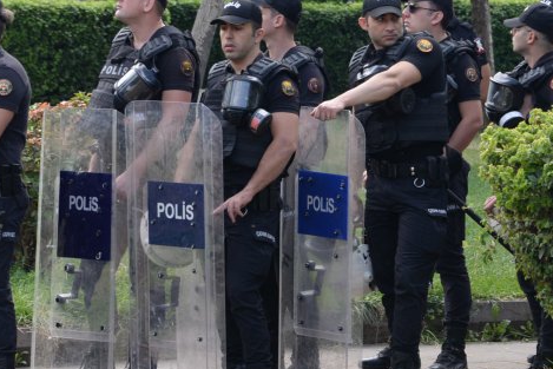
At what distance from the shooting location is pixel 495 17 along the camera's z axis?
46.2 m

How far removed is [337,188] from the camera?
14469 millimetres

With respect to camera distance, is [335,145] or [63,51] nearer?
[335,145]

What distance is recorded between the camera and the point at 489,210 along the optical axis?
13.9m

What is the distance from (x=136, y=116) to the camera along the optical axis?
46.5ft

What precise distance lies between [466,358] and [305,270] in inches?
87.0

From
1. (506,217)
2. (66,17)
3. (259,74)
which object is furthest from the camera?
(66,17)

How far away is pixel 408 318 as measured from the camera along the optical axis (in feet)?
47.7

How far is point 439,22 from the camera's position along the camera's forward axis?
53.4ft

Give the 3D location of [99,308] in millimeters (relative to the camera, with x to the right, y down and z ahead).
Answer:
(-883, 618, 14431)

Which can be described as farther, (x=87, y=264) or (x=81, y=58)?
(x=81, y=58)

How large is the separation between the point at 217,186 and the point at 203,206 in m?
0.16

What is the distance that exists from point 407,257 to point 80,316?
167cm

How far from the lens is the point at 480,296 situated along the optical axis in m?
19.1

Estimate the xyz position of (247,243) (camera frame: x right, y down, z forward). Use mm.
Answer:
(-146, 293, 14353)

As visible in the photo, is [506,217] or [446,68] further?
[446,68]

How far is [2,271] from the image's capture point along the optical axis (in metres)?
14.1

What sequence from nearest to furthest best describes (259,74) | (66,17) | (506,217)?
1. (506,217)
2. (259,74)
3. (66,17)

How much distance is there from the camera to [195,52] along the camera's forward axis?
1490 centimetres

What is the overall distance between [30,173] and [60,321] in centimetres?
477

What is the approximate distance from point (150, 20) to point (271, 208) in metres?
1.18

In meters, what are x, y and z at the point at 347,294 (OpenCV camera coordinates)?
(0.35, 0.55, 14.44)

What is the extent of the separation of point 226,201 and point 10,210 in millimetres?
1068
